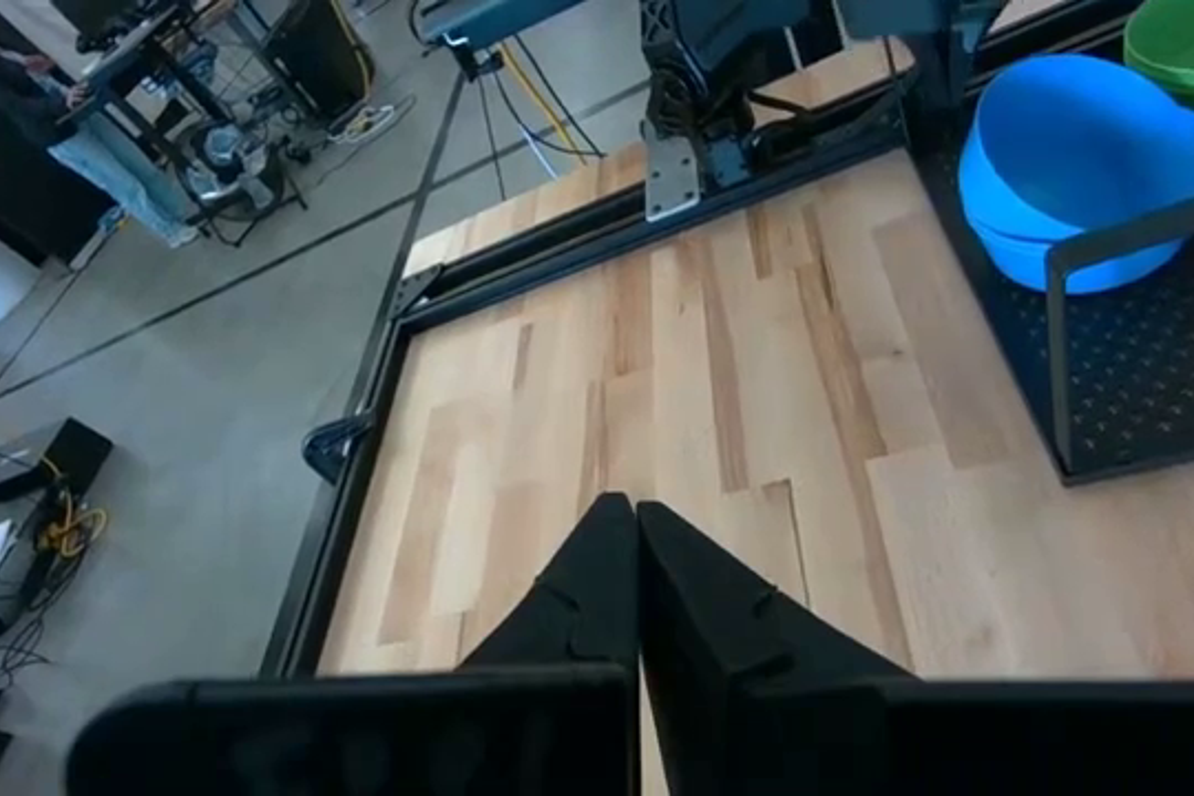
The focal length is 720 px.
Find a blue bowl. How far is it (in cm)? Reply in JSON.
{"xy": [1080, 162], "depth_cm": 41.3}
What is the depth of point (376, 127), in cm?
416.5
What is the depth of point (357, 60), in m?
4.365
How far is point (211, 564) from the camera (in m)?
2.311
